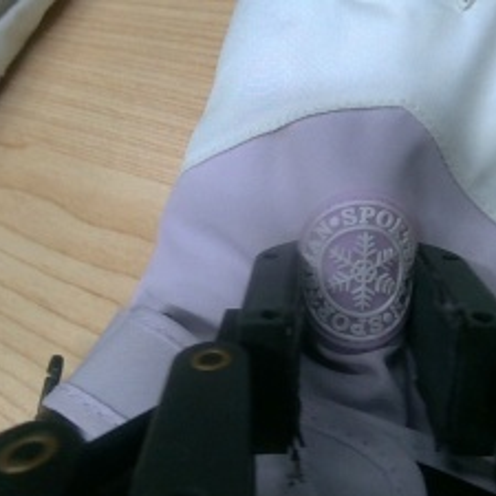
Side to side, the width of the round embossed badge is about 1.9 cm.
